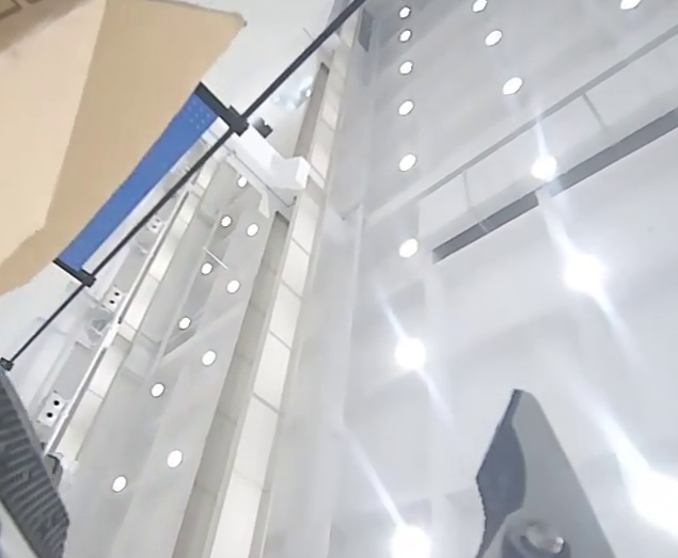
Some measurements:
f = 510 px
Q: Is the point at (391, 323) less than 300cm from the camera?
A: No
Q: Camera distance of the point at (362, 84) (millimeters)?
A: Around 8917mm
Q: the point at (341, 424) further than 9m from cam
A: No
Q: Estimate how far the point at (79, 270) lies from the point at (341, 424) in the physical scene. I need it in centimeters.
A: Around 340.4cm
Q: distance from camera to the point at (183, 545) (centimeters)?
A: Around 496.0cm
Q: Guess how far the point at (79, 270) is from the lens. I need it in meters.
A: Around 2.883m
